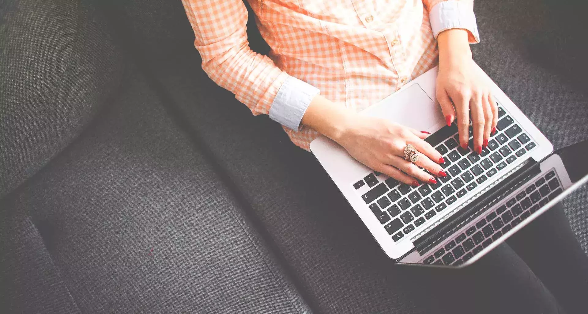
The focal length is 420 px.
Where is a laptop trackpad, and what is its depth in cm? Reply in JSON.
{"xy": [410, 109], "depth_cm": 66.5}
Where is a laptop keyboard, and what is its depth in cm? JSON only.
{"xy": [450, 187], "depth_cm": 62.6}
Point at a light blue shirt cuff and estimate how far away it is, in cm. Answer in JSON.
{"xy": [292, 102], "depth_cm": 65.8}
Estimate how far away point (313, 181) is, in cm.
75.3
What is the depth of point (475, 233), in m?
0.613
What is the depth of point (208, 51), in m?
0.633
